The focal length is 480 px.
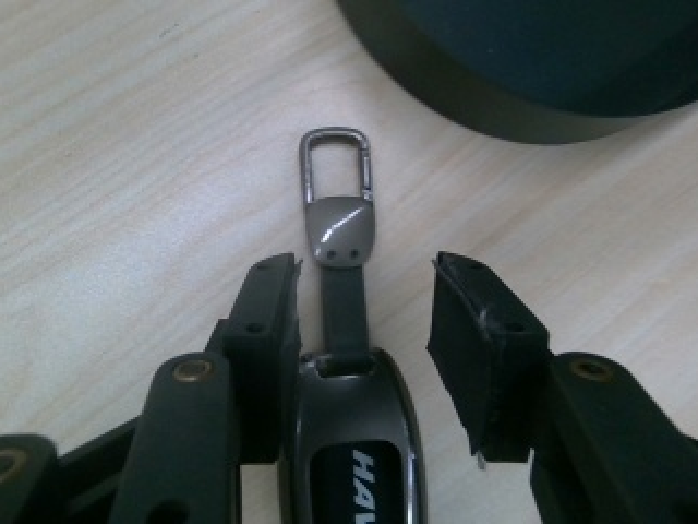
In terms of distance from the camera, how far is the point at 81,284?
13.4 cm

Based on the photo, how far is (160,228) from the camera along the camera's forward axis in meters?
0.14

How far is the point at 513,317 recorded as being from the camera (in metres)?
0.08

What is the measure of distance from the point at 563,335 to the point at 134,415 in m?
0.14

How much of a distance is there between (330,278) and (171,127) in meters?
0.07

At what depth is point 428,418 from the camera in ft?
0.50

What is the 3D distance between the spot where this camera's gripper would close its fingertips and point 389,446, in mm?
42

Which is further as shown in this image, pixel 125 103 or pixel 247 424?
pixel 125 103

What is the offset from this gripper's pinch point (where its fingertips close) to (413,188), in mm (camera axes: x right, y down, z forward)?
(17, -31, 38)

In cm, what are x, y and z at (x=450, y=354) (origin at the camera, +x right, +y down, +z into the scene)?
(1.9, 1.7, 9.0)

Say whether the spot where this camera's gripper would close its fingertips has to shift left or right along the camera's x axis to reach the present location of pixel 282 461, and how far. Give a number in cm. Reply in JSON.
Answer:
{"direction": "left", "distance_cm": 1.9}

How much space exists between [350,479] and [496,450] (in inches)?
1.82

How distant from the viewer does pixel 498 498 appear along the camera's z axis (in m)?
0.15

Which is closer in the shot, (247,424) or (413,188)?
(247,424)

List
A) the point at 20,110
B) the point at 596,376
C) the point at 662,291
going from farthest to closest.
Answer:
1. the point at 662,291
2. the point at 20,110
3. the point at 596,376

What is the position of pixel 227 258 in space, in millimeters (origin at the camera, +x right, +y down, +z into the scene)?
(-37, -1, 141)

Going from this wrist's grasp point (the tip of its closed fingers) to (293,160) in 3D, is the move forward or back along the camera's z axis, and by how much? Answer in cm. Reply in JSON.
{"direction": "forward", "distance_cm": 3.1}

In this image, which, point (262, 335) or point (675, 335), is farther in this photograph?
point (675, 335)

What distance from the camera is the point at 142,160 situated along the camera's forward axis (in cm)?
13.7

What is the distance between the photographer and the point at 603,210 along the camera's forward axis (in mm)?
163

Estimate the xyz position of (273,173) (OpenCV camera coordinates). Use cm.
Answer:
(-2.3, -2.7, 14.4)

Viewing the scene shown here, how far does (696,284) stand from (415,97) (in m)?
0.12

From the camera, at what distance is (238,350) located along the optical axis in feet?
0.23

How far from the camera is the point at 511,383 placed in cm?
7.5

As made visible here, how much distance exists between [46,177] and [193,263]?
4.9 centimetres

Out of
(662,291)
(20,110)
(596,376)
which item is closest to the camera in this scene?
(596,376)

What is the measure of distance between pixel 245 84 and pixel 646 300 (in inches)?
5.89
